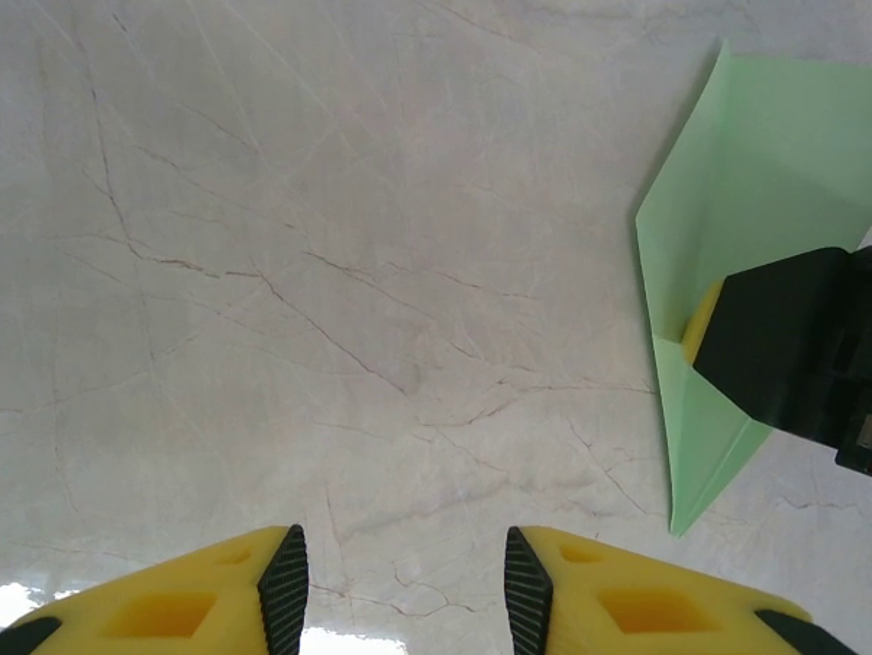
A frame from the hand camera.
[request] L/R offset to the plane at (756, 181) from the tips?
A: right 16.4 centimeters
B: left 16.4 centimeters
[reply] A
[request] Advance the TCP 34 centimeters along its approach direction: would it remain short of the plane at (756, 181)?
A: No
B: Yes
[reply] A
